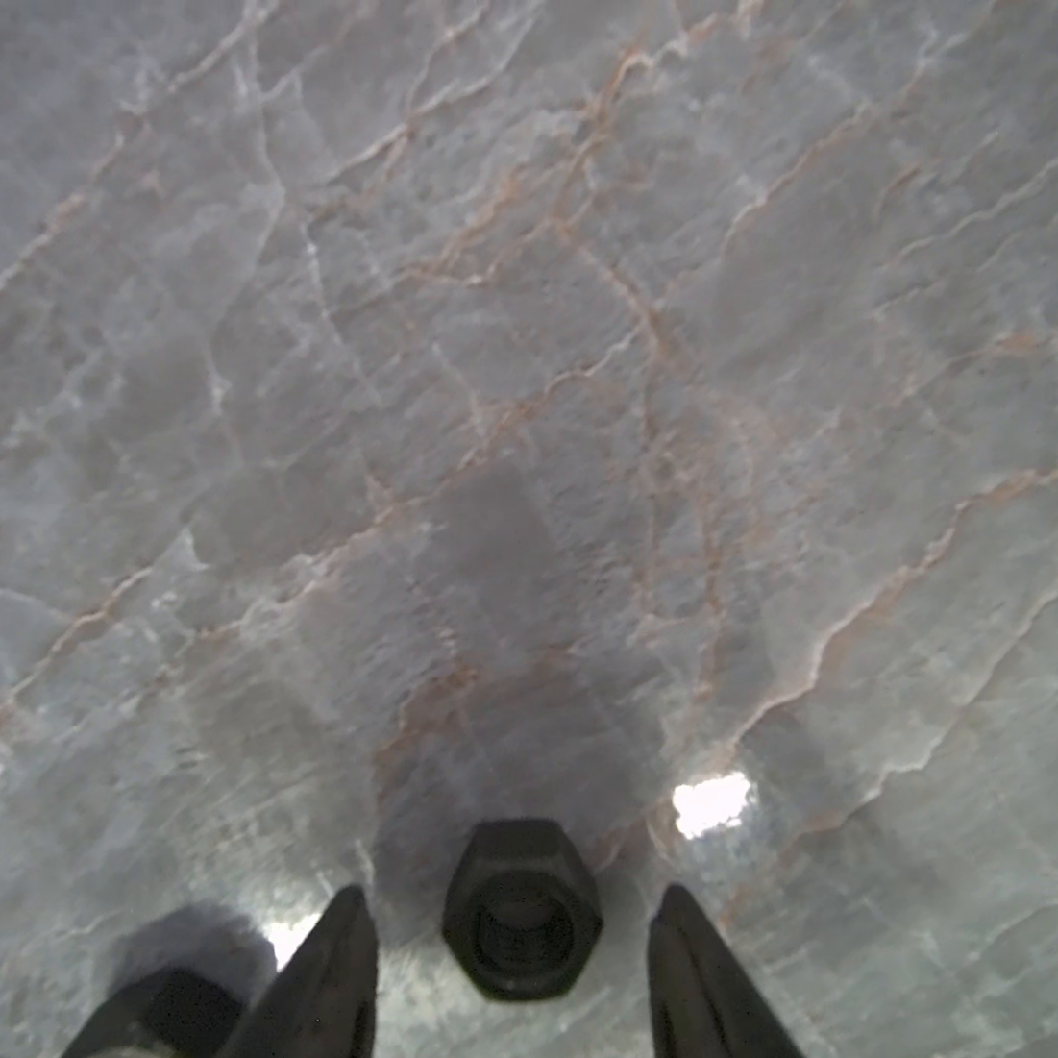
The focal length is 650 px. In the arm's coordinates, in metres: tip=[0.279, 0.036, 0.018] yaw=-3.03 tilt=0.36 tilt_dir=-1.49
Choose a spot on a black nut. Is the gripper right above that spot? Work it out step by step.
Black nut: at (525, 922)
Where the gripper would land: (506, 933)
Offset right in the image ≈ 0.002 m
Offset up in the image ≈ 0.003 m
Image right, in the arm's axes = (cos(yaw), sin(yaw)) = (cos(-3.03), sin(-3.03)) = (-0.994, -0.111)
Image up, in the arm's axes = (-sin(yaw), cos(yaw)) = (0.111, -0.994)
Move = offset right × image right + offset up × image up = 0.002 × (-0.994, -0.111) + 0.003 × (0.111, -0.994) = (-0.002, -0.003) m
Target = tip + move = (0.279, 0.036) + (-0.002, -0.003) = (0.277, 0.033) m
Distance to move = √((-0.002)² + (-0.003)²) = 0.004 m
Lined up (within 0.02 m)? 0.004 < 0.02, so yes
